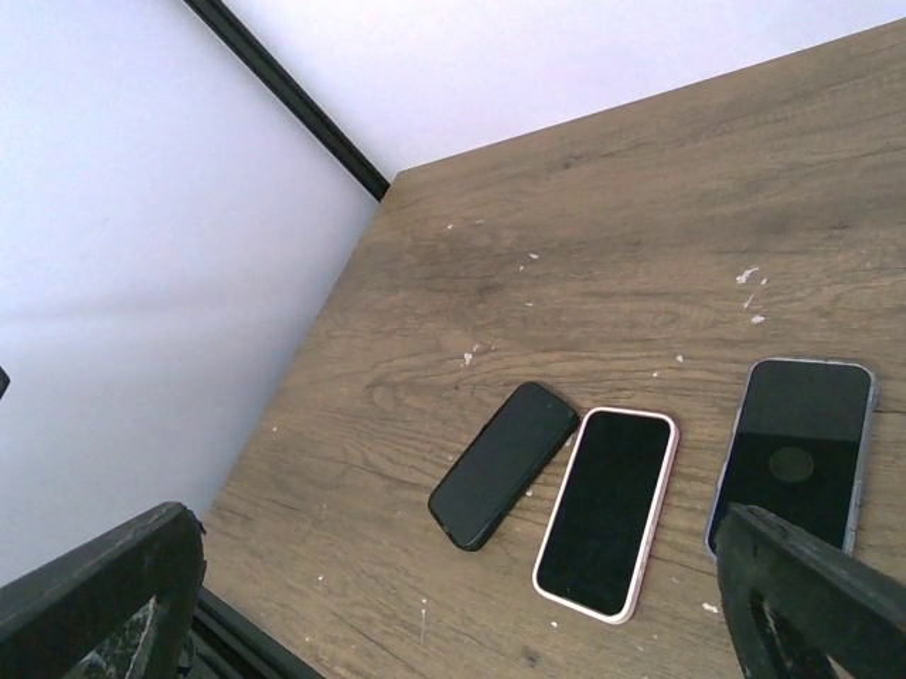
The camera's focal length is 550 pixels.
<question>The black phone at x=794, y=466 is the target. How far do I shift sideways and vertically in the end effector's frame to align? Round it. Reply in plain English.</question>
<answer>You'd move 21 centimeters right and 15 centimeters down.</answer>
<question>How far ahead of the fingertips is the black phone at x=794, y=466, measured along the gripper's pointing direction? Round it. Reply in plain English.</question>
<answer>The black phone at x=794, y=466 is 21 centimeters ahead.</answer>
